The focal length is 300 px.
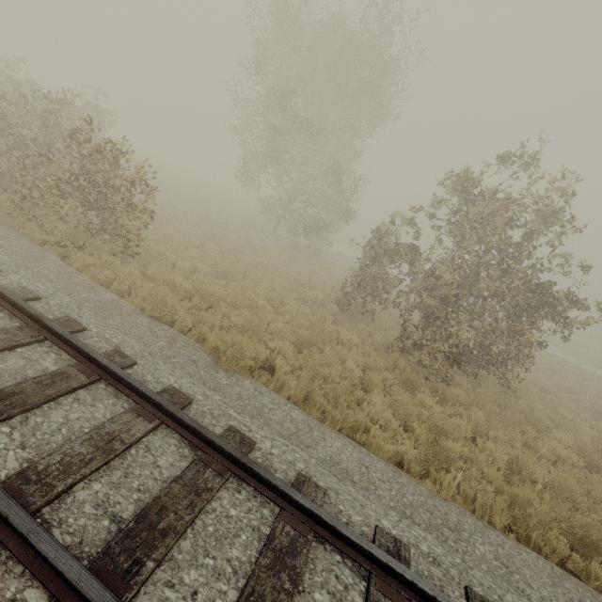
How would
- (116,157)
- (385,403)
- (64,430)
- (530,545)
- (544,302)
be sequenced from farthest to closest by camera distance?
(544,302) > (116,157) > (385,403) > (530,545) > (64,430)

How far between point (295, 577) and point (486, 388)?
10429 millimetres

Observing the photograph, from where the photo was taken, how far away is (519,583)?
372 cm

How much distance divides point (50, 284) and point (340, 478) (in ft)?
19.8

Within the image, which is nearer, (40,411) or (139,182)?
(40,411)

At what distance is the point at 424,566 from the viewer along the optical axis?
129 inches

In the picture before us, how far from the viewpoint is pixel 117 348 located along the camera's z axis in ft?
14.5

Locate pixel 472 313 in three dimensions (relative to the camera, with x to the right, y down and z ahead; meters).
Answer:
(5.52, 0.41, 9.69)

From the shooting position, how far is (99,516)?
2543 mm

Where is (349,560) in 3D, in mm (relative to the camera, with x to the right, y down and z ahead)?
(486, 2600, 3020)

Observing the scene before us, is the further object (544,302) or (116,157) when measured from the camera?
(544,302)

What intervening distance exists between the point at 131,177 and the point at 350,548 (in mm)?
10046

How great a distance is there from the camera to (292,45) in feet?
52.4

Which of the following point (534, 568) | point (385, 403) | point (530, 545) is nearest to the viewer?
point (534, 568)

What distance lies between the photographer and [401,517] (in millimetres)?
3857

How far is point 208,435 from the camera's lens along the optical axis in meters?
3.44

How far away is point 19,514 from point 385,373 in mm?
7708

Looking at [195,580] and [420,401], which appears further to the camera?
[420,401]

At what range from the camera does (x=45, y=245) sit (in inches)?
293

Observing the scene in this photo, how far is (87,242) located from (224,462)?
761 centimetres

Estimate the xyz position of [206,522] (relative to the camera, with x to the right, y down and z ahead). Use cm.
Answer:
(-89, 208, 283)

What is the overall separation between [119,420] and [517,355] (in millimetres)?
10871

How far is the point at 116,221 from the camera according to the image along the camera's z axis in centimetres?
792
